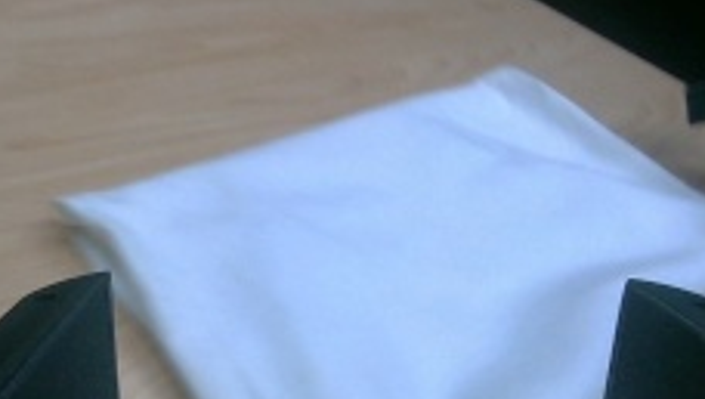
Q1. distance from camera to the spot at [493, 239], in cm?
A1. roughly 31.7 centimeters

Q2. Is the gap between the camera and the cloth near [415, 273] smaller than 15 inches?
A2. yes

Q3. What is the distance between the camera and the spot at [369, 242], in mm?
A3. roughly 280 millimeters

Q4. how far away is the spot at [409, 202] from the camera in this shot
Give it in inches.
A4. roughly 12.2 inches

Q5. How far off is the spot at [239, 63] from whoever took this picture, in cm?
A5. roughly 39.0 centimeters

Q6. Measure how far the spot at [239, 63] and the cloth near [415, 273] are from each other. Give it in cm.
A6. roughly 18.1 centimeters

